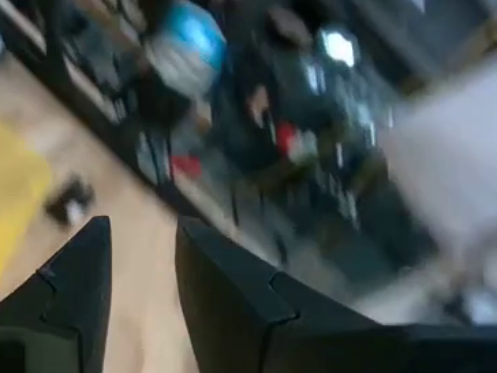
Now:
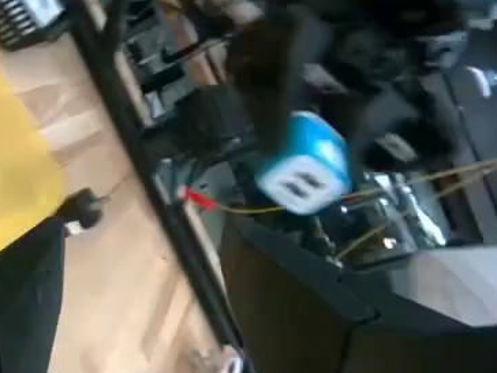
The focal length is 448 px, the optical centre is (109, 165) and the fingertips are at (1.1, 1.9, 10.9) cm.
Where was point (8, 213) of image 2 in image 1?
[10, 210]
